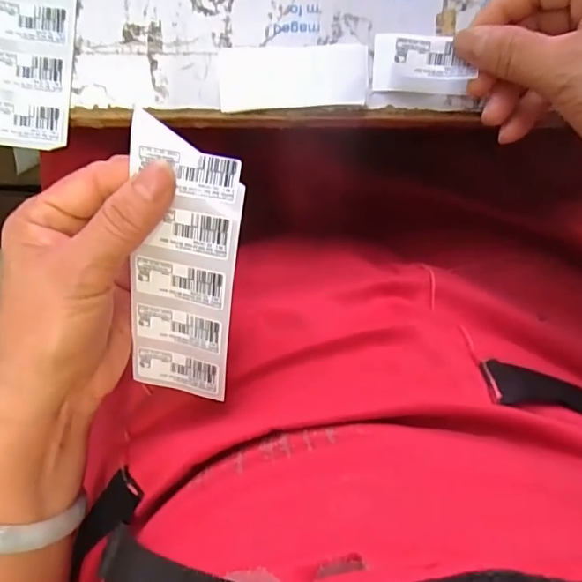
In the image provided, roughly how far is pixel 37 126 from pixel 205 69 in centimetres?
9.7

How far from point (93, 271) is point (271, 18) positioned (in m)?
0.17

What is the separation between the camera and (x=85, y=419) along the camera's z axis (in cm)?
25.0

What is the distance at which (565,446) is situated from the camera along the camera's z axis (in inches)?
9.21

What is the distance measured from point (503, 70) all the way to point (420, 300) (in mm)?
127

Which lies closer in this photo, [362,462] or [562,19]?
[362,462]

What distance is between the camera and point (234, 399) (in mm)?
273

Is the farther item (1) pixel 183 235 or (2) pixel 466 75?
(2) pixel 466 75

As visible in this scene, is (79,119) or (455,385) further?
(79,119)

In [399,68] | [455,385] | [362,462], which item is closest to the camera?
[362,462]

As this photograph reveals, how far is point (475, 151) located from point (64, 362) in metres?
0.32

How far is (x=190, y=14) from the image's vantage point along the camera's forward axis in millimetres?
278

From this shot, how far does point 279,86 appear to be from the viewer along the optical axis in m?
0.28

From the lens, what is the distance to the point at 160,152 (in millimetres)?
221

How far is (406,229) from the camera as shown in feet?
1.26

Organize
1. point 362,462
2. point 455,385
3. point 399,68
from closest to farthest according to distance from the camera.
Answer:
point 362,462 < point 455,385 < point 399,68

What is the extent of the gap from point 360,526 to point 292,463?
0.05 meters

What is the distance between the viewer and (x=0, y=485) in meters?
0.23

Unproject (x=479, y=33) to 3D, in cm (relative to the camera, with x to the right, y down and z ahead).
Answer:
(9.3, -12.7, 25.4)

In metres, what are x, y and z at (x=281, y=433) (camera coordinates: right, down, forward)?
(-0.004, 0.067, 0.244)

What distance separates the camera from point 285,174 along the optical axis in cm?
42.3

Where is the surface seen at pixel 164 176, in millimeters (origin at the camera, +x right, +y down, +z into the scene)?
(-54, -48, 218)

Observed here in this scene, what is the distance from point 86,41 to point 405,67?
0.563 ft
